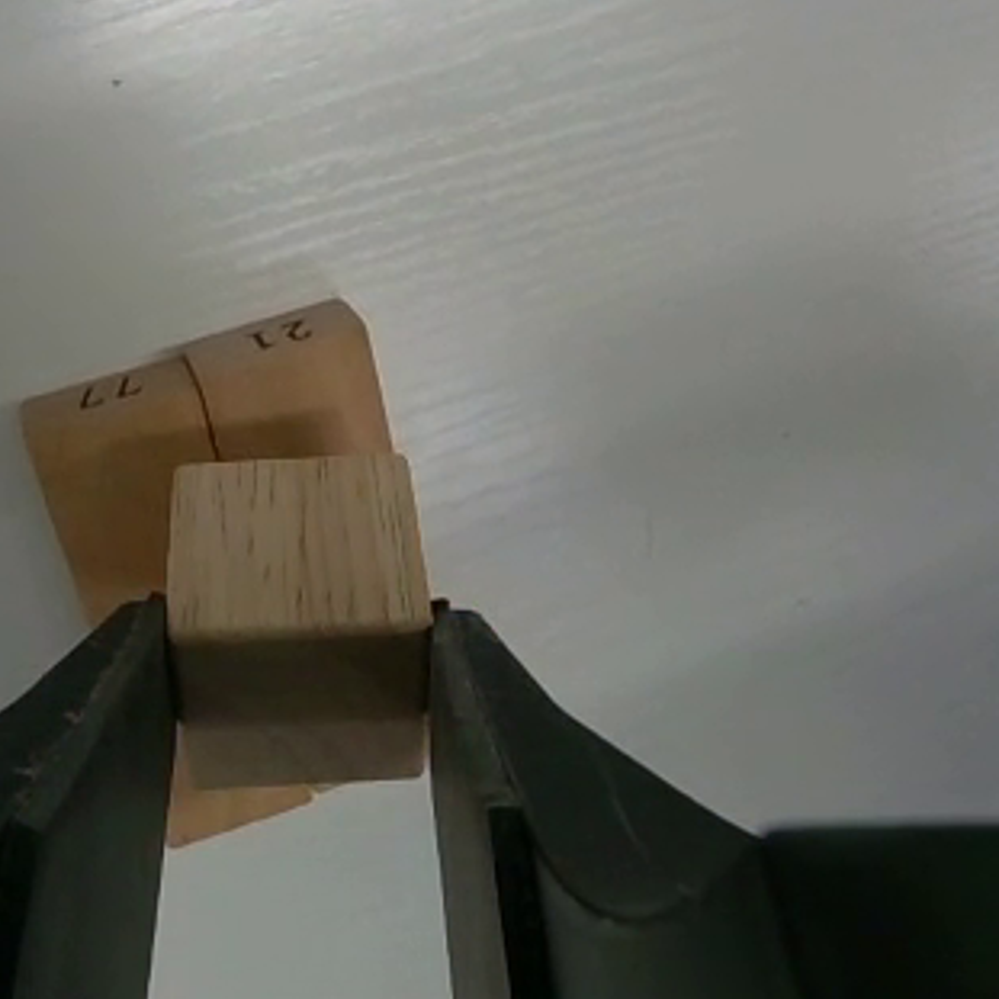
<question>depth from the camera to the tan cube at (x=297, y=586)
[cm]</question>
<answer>14</answer>
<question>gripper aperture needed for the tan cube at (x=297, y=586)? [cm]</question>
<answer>3</answer>
